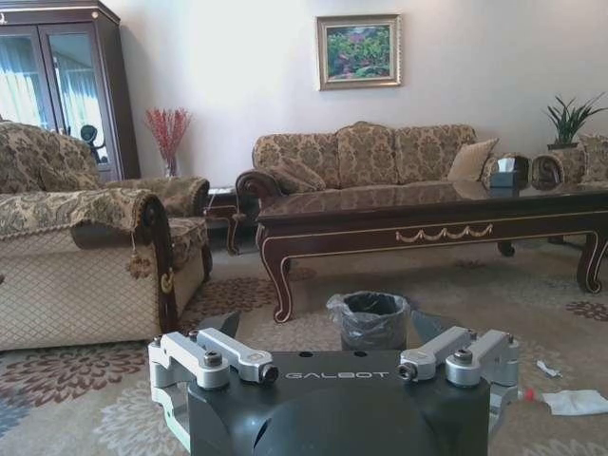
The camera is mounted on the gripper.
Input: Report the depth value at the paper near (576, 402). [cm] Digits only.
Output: 106.2
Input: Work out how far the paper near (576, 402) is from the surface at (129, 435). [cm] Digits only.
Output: 127.7
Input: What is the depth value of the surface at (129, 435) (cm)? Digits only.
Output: 105.8
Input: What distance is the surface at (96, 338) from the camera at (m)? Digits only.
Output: 1.511
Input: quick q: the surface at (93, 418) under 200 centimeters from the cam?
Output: yes
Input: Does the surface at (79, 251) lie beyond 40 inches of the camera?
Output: yes
